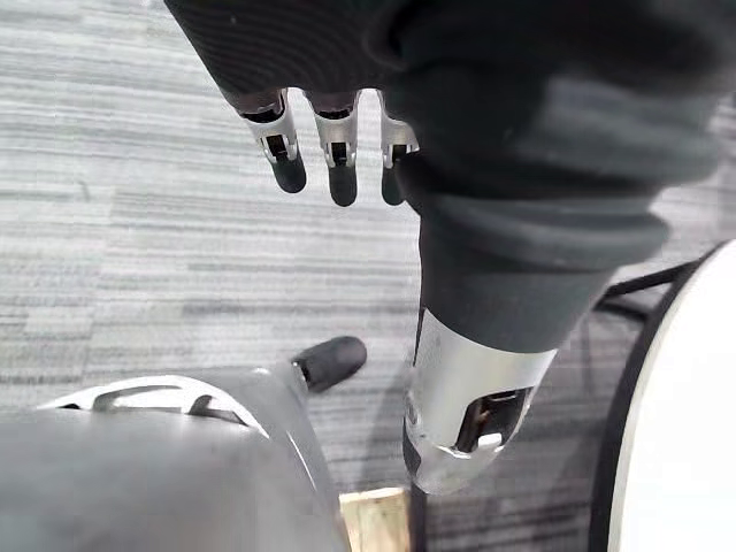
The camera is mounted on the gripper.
[request] Distance of point column 708, row 211 from the lens?
[reply] 854 millimeters.
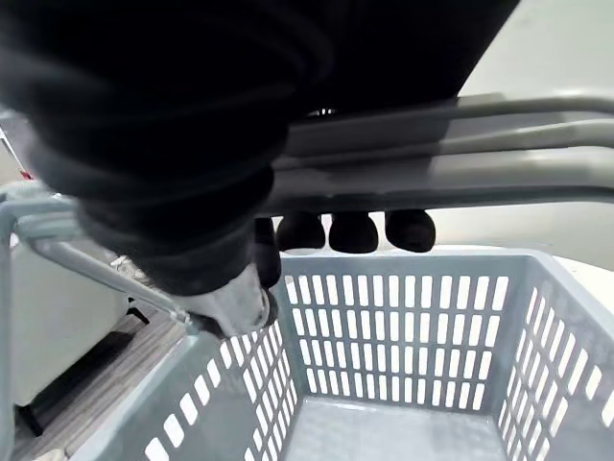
[request] Distance of point column 260, row 169 from the lens?
[reply] 63 millimeters.
